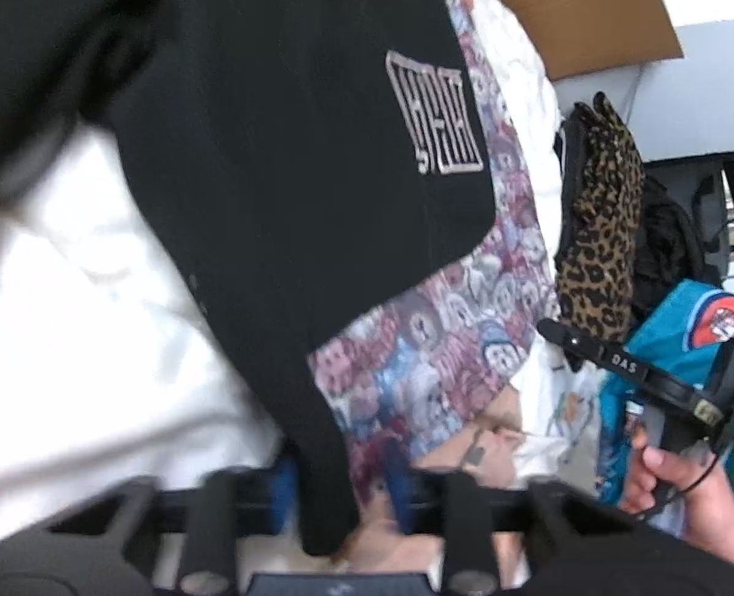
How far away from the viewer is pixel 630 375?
293mm

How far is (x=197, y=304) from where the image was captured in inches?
5.30

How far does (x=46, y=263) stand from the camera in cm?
10.5

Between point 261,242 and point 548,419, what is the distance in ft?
1.047

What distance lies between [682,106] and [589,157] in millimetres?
223

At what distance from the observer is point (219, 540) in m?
0.067

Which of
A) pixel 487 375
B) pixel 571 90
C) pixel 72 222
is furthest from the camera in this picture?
pixel 571 90

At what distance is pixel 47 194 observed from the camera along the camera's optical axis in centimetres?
10.7

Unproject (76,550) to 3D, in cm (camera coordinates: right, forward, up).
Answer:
(-4.8, 5.5, -4.1)

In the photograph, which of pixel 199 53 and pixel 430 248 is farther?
pixel 430 248

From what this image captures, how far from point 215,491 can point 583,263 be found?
446 millimetres

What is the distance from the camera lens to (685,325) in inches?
21.69

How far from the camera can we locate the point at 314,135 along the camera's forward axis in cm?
18.8

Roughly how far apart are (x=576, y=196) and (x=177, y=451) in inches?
18.91

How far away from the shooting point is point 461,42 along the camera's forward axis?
324 millimetres

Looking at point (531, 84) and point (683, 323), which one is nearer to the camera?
point (531, 84)

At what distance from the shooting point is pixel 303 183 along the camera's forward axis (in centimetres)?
18.0

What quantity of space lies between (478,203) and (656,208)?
0.522m

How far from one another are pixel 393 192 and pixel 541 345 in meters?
0.210

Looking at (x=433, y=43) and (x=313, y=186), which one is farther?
(x=433, y=43)

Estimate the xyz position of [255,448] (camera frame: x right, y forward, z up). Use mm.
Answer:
(-39, 150, -53)

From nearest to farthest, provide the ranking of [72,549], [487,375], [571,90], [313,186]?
1. [72,549]
2. [313,186]
3. [487,375]
4. [571,90]

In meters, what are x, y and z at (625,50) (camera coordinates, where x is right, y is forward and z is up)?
(0.327, 0.443, 0.320)
